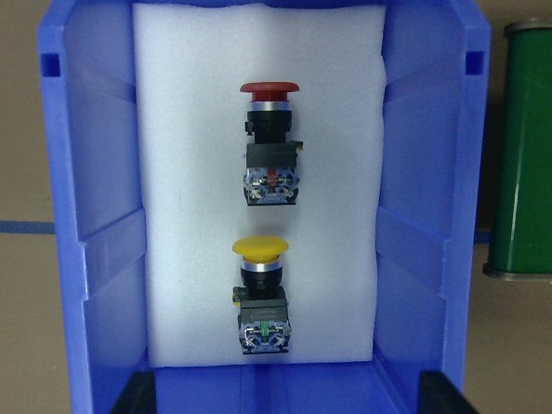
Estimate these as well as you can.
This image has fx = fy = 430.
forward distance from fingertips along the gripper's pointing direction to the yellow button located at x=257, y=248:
128 millimetres.
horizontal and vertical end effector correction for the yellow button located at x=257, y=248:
13 millimetres to the left and 27 millimetres up.
